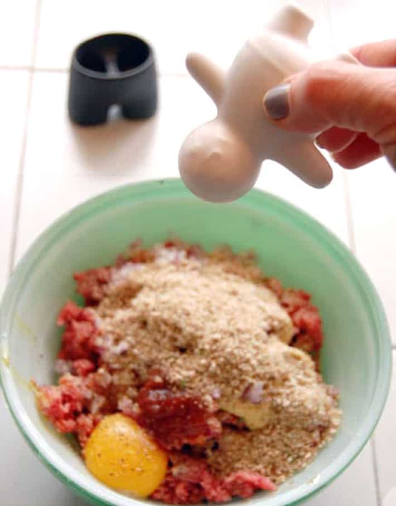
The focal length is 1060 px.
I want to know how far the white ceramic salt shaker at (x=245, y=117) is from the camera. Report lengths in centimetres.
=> ~43.0 centimetres.
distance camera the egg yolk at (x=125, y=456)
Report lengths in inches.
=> ~19.5 inches.
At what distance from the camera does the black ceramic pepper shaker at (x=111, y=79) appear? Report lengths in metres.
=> ~0.619 metres.
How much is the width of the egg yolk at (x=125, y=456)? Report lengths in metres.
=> ~0.040 metres.
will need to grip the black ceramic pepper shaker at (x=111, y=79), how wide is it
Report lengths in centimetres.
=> ~5.8 centimetres.
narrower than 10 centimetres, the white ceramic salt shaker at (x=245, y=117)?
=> Yes.
